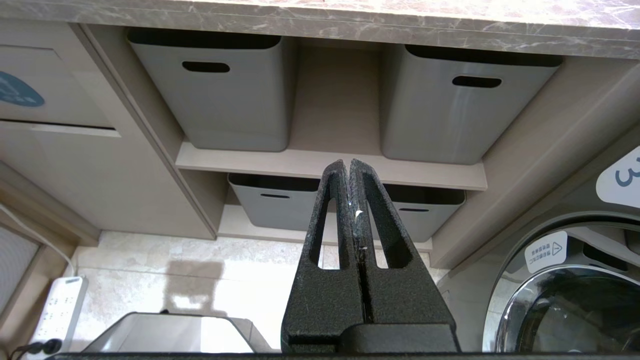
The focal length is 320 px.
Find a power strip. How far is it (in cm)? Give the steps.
Position in the image: (63, 306)
Edge pixels: (44, 306), (78, 317)
Size in the image = √((78 - 44)² + (317 - 306)²) = 36 px
True size ≈ 10.7 cm
Depth = focal length · true size / size in the image = 320 · 10.7 / 36 = 95.1 cm
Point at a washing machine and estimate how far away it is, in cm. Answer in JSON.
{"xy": [541, 296], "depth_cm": 56.3}
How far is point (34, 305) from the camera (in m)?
0.949
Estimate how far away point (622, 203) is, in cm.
42.6
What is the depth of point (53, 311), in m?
0.960
